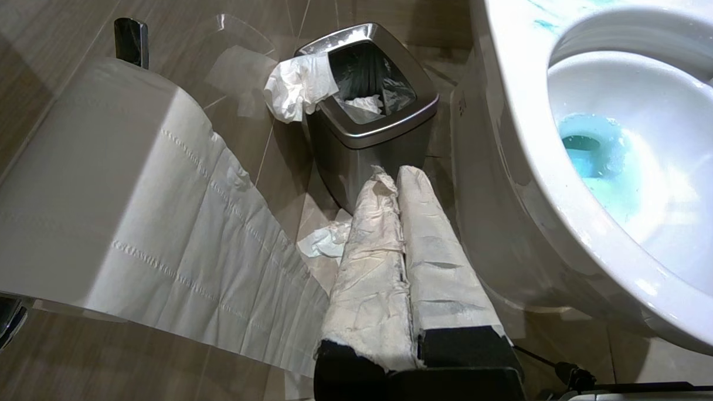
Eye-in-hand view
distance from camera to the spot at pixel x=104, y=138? 0.159 m
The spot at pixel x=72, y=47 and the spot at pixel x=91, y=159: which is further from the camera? the spot at pixel x=72, y=47
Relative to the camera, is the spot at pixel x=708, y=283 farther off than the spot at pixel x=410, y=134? no
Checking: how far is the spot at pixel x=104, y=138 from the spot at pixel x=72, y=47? 0.112 m
